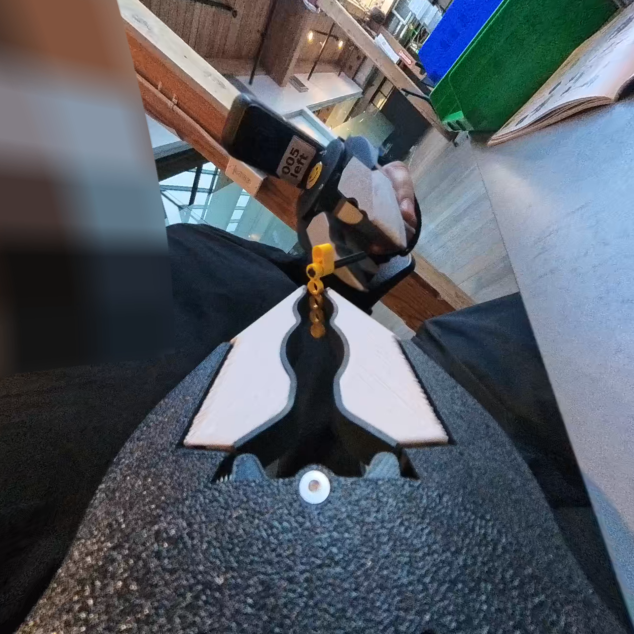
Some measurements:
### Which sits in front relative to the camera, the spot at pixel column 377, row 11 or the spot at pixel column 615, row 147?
The spot at pixel column 615, row 147.

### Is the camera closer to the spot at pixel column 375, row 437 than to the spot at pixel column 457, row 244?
Yes.

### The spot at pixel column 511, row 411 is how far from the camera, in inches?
10.0 inches.

